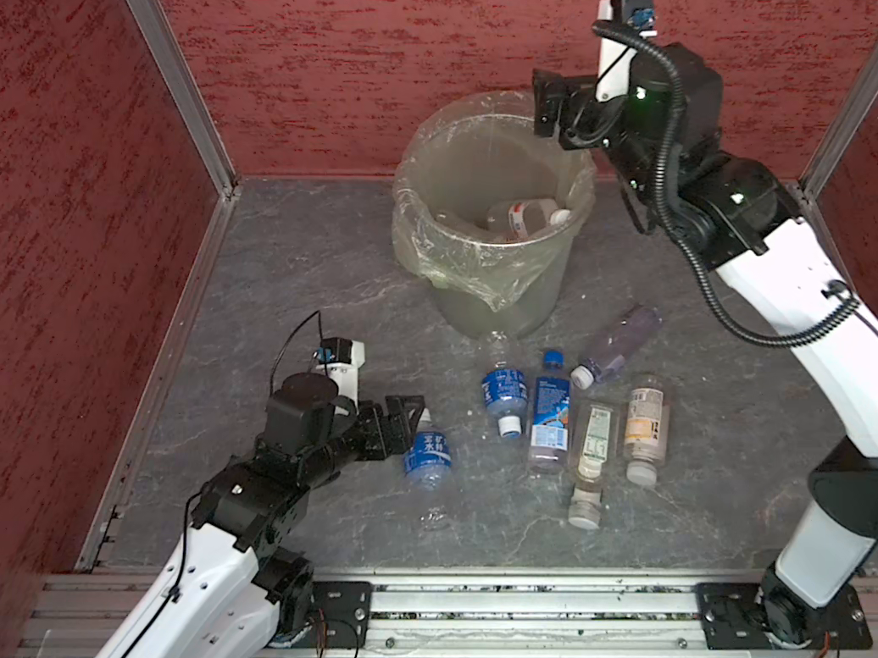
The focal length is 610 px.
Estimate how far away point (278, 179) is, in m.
1.246
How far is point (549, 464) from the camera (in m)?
0.846
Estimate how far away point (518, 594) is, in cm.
78.7
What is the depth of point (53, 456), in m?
0.797
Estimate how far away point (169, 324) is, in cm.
108.9
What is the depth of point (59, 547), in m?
0.813
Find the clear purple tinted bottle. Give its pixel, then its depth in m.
(641, 323), 1.015 m
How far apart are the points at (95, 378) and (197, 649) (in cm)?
46.2
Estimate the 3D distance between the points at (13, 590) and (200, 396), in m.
0.303
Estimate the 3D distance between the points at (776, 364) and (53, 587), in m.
1.067
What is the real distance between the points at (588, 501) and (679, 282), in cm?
43.4
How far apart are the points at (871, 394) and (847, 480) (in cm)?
8.5
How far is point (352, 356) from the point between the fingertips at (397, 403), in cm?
11.6
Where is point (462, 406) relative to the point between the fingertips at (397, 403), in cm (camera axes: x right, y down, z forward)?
8.1, 3.7, 12.0
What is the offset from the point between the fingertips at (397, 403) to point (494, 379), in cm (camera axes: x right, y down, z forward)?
13.0, -1.2, 8.4
